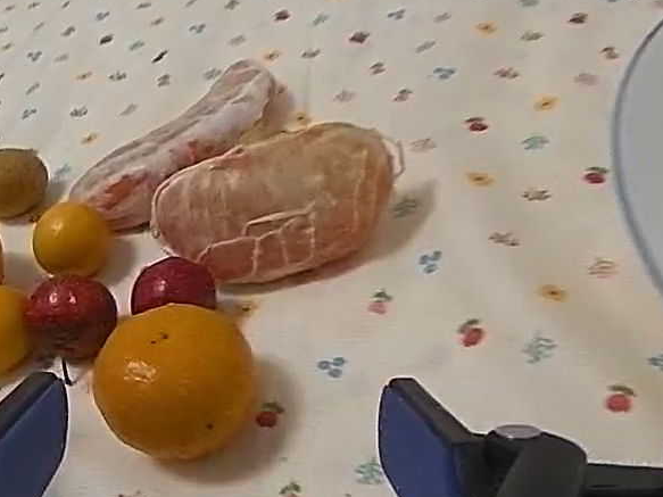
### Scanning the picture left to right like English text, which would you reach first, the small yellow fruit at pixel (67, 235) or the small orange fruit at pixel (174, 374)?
the small yellow fruit

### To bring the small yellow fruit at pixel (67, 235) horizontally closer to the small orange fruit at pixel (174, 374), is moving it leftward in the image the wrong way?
yes

